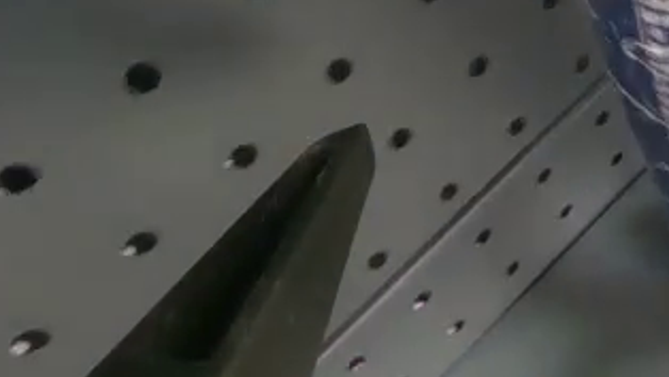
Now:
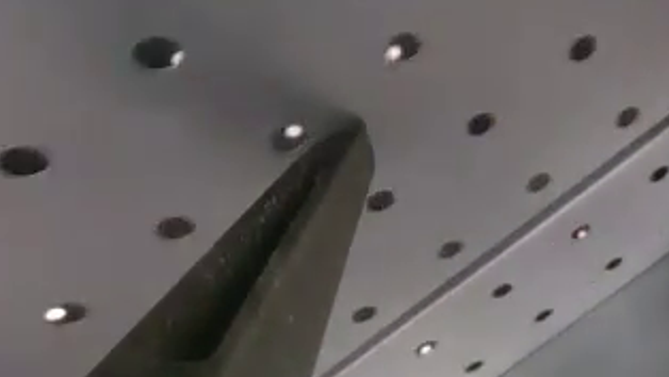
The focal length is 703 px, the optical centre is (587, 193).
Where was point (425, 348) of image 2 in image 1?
out of view
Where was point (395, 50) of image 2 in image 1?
[133, 246]
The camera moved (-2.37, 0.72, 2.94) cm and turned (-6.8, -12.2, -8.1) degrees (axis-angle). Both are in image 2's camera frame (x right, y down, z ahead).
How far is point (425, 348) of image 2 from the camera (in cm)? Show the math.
Match in image 1: out of view, so can't triangulate
Depth ≈ 18.3 cm
